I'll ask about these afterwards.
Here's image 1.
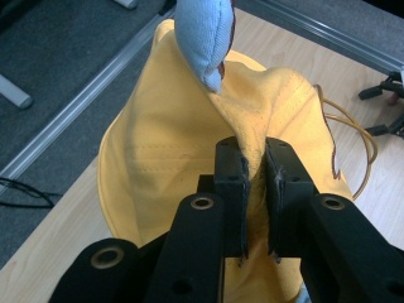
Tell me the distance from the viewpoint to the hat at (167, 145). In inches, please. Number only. 5.5
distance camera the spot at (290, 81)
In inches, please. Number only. 5.3
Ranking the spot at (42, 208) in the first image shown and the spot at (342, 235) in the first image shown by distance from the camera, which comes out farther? spot at (42, 208) in the first image shown
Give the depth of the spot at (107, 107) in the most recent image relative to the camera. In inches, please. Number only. 50.7
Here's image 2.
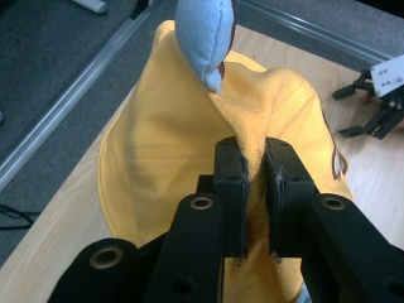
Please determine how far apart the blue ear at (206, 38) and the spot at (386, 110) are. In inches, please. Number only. 17.8
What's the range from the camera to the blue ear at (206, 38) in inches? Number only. 3.6
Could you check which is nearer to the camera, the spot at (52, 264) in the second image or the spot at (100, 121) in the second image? spot at (52, 264) in the second image
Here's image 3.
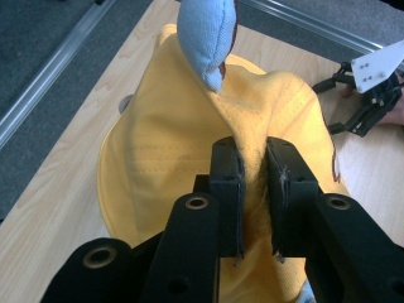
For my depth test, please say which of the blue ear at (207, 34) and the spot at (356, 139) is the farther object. spot at (356, 139)
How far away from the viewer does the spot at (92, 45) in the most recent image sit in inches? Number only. 50.1
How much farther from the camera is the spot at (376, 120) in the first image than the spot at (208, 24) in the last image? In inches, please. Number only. 16.5
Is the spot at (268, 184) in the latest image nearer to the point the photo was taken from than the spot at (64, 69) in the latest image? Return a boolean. true
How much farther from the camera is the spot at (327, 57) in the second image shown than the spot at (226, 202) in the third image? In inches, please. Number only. 47.7
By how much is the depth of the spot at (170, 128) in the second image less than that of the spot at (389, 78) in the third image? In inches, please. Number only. 8.8
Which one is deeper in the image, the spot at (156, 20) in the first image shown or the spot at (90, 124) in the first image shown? spot at (156, 20) in the first image shown
